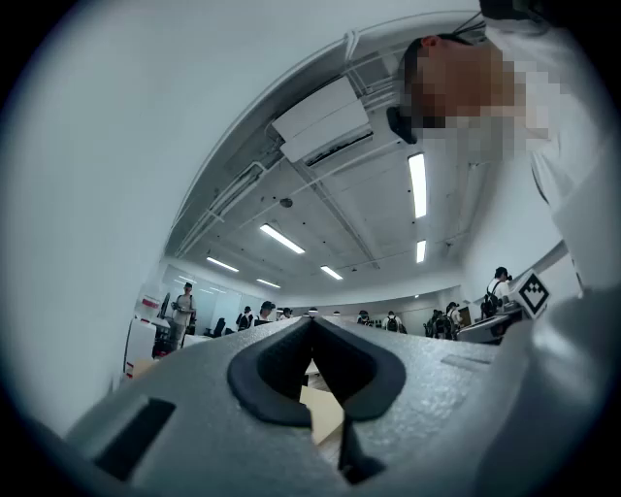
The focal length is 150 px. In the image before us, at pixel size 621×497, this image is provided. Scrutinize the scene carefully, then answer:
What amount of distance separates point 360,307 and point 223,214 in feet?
18.11

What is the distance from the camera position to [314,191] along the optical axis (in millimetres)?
2713

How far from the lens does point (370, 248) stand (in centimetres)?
433.2

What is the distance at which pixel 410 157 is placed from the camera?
1.40m

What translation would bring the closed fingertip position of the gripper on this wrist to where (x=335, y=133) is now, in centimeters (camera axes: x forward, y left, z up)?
(117.8, -25.0, 121.1)

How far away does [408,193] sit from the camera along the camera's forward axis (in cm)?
251.7

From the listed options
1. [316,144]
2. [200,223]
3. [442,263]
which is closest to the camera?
[316,144]

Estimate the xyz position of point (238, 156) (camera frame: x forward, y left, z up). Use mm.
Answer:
(2161, 1247, 1535)

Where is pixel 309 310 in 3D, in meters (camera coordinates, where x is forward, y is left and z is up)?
(5.962, 0.055, -2.786)

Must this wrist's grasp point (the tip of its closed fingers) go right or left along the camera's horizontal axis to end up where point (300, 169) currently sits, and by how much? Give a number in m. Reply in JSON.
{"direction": "left", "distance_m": 0.175}

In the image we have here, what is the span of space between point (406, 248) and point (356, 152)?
3490mm

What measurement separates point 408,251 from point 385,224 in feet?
6.09

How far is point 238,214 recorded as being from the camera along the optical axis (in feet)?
12.06

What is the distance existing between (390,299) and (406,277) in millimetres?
1037

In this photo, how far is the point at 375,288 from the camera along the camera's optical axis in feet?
17.11

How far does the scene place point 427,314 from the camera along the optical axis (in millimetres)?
4256

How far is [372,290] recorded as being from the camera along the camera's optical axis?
17.211ft

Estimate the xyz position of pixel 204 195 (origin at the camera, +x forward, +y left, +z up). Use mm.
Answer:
(2872, 2461, 1155)

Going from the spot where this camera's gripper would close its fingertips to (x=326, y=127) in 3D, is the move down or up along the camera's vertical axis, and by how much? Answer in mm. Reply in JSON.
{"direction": "up", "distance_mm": 1246}

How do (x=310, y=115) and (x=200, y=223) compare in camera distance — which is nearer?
(x=310, y=115)

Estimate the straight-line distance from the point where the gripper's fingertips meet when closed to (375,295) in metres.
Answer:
5.87

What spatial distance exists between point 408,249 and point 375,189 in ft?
9.27

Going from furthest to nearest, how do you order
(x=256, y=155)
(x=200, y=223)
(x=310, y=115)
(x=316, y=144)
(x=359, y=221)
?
(x=359, y=221)
(x=200, y=223)
(x=256, y=155)
(x=316, y=144)
(x=310, y=115)

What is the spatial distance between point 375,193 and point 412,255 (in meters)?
3.31

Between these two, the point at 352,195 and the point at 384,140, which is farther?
the point at 352,195

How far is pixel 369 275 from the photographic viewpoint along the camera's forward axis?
5.58m

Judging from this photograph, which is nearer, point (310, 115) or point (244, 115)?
point (244, 115)
